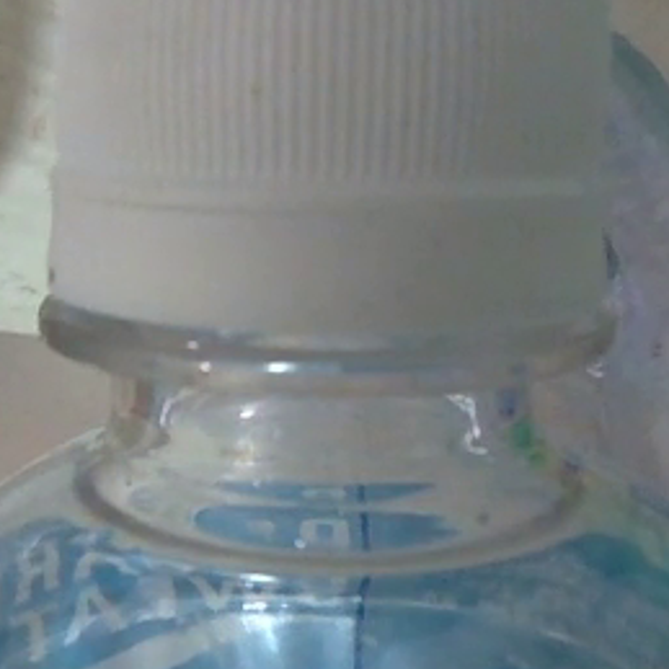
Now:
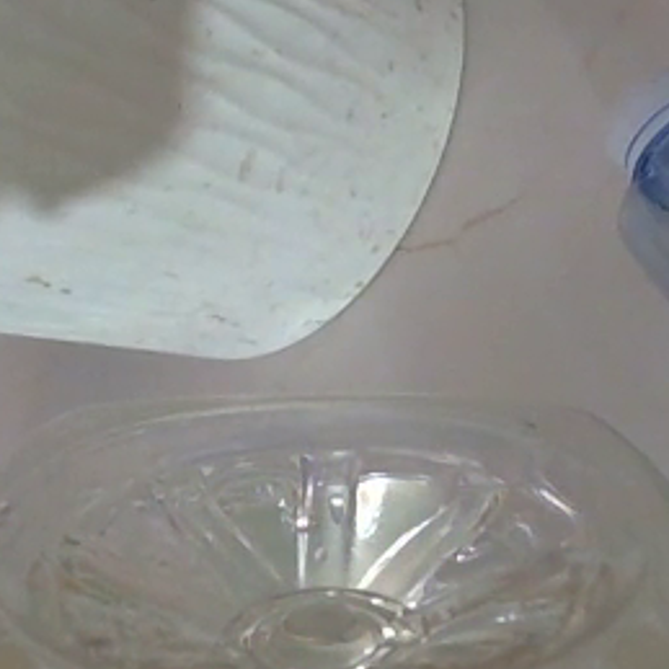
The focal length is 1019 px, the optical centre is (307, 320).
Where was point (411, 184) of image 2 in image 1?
hidden
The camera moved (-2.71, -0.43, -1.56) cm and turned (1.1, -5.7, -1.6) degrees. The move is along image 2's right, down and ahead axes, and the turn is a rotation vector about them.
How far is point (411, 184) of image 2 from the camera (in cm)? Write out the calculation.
In image 1: hidden, so can't triangulate
Depth by eye ≈ 36.4 cm
